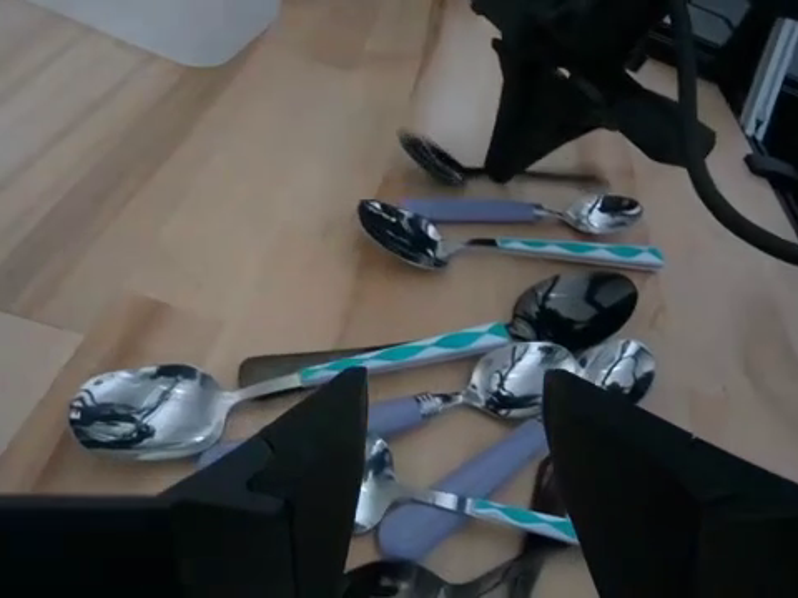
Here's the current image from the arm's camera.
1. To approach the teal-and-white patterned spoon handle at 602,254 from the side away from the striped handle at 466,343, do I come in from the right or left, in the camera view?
right
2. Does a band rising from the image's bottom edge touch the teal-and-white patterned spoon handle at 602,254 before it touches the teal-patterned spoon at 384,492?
no
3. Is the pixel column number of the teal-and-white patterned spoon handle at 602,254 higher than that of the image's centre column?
yes
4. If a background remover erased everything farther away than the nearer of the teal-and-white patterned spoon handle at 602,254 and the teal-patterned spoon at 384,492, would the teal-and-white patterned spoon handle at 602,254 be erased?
yes
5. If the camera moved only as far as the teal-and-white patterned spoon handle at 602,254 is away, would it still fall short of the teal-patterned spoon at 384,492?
no
